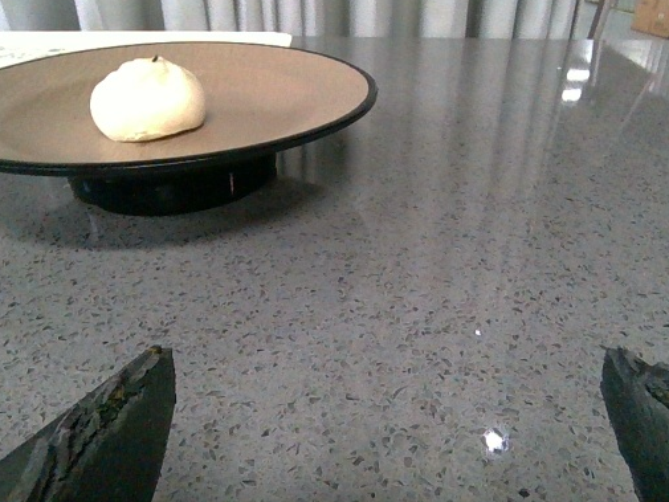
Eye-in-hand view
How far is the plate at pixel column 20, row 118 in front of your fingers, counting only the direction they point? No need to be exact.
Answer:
Approx. 0.21 metres.
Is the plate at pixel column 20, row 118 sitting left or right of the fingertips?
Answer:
Left.
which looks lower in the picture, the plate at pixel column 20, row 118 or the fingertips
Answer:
The fingertips.
